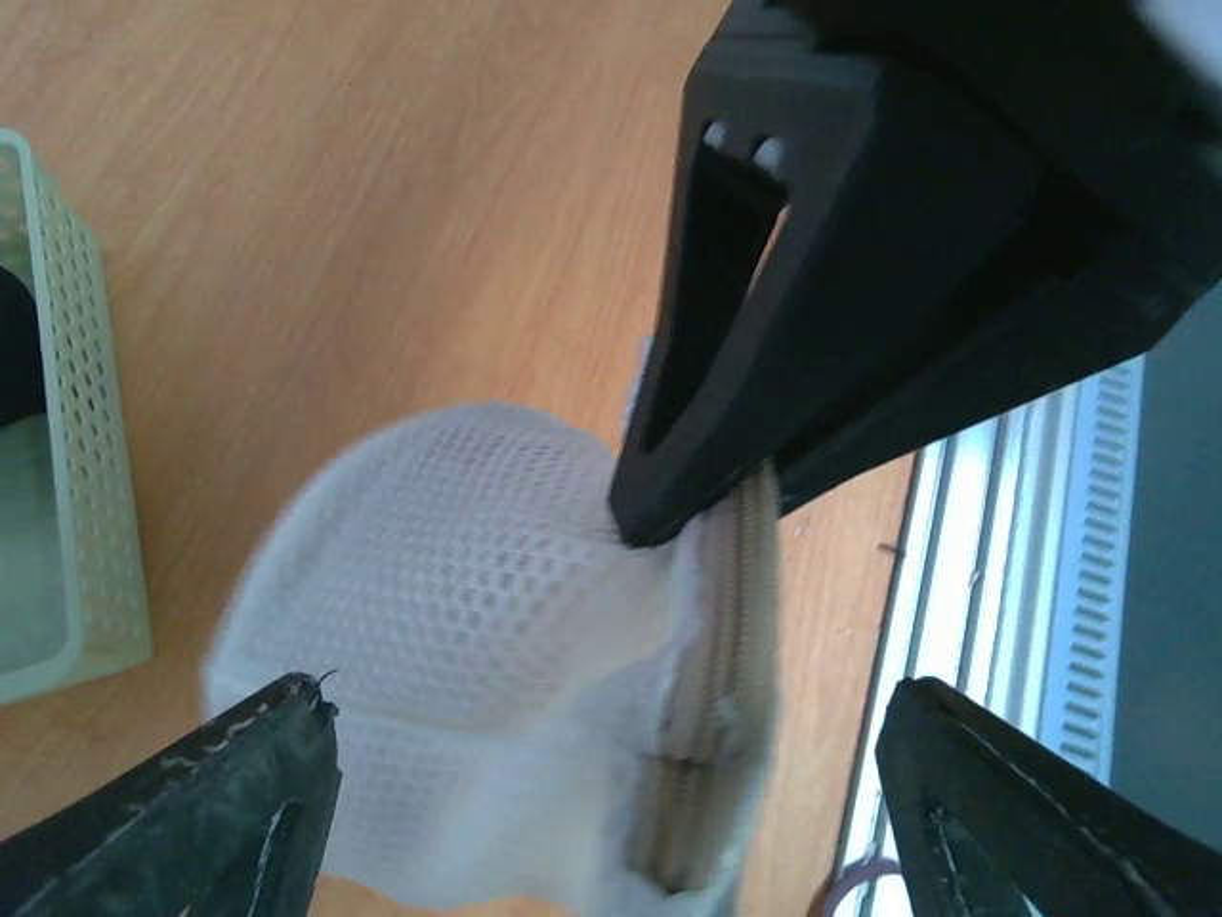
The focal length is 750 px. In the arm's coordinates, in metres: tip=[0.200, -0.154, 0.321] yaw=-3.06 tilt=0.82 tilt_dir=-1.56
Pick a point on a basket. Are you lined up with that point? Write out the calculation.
Basket: pixel (73, 606)
Going straight down, the gripper lands at: (603, 719)
Gap right in the image ≈ -0.213 m
Gap up in the image ≈ 0.046 m
Image right, in the arm's axes = (cos(yaw), sin(yaw)) = (cos(-3.06), sin(-3.06)) = (-0.997, -0.082)
Image up, in the arm's axes = (-sin(yaw), cos(yaw)) = (0.082, -0.997)
Move = gap right × image right + gap up × image up = -0.213 × (-0.997, -0.082) + 0.046 × (0.082, -0.997) = (0.216, -0.028) m
Goal = tip + move = (0.200, -0.154) + (0.216, -0.028) = (0.416, -0.182) m
Length of the move = √(0.216² + (-0.028)²) = 0.218 m
Lined up (within 0.02 m)? 0.218 ≥ 0.02, so no
